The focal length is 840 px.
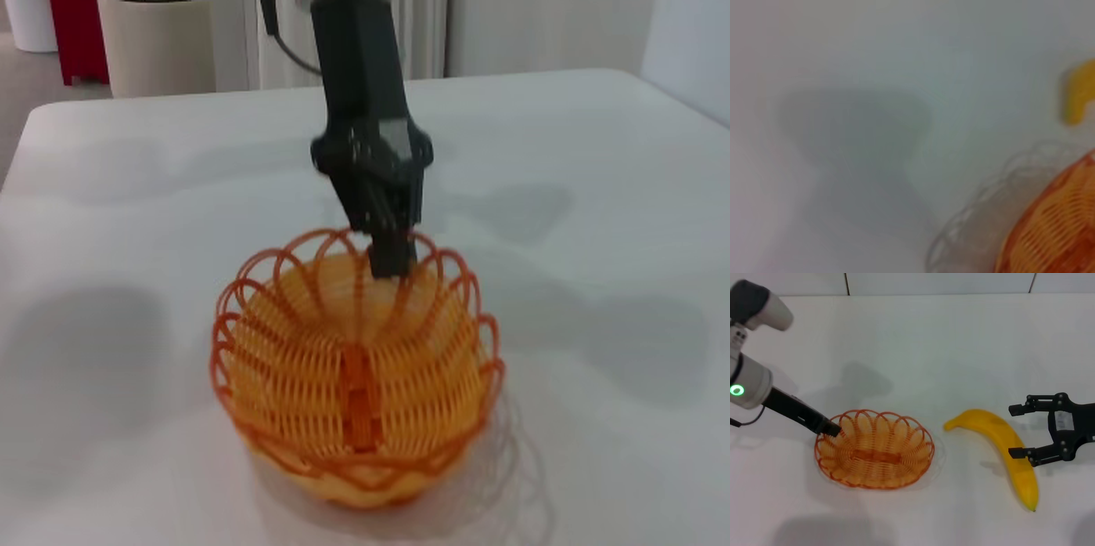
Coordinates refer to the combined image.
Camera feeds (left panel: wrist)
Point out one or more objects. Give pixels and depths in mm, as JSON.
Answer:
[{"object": "basket", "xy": [355, 365], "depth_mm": 387}]

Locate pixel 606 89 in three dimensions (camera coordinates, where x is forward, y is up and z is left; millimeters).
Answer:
(798, 175, -229)

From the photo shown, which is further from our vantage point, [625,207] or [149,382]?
[625,207]

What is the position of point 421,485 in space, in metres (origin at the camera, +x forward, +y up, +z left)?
(0.320, -0.081, -0.021)

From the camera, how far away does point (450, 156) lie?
64.9 cm

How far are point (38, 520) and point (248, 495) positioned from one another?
7.9 centimetres

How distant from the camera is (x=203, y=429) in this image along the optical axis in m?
0.367

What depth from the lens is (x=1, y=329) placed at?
43.5cm

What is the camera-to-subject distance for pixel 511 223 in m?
0.547

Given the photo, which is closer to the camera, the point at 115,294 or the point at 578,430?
the point at 578,430

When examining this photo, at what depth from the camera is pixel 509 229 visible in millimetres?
539

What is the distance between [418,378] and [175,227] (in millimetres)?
229

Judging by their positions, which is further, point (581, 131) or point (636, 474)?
point (581, 131)

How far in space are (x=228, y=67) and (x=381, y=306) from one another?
1.725 m

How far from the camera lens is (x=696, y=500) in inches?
13.08

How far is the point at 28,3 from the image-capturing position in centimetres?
277.6

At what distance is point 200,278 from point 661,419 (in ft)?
0.842

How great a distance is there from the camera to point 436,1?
4.874 feet
